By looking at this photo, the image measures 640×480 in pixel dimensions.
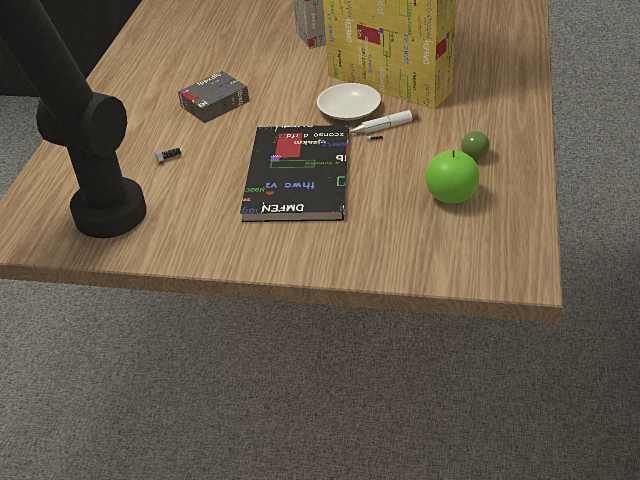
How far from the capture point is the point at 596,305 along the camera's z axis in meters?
1.931

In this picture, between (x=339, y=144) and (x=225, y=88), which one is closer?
(x=339, y=144)

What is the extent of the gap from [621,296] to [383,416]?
63.9 centimetres

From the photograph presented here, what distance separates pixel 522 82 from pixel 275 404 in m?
0.851

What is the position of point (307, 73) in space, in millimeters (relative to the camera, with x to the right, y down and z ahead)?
(-21, -273, 1397)

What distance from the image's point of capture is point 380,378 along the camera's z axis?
1.817 m

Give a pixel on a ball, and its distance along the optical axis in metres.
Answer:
(475,144), 1.163 metres

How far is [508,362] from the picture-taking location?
5.988ft

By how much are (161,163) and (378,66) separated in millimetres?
364

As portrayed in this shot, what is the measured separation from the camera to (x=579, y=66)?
8.841 feet

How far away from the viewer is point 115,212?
43.39 inches

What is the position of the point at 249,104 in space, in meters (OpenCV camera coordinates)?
(-0.111, -0.213, 1.338)

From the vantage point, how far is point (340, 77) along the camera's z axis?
4.497ft

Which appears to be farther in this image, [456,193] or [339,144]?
[339,144]

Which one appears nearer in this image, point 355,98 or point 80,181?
point 80,181

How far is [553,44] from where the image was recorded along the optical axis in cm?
280.7

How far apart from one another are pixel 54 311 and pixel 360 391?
77.5 centimetres

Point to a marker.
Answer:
(386, 121)

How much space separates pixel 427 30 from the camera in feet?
3.981
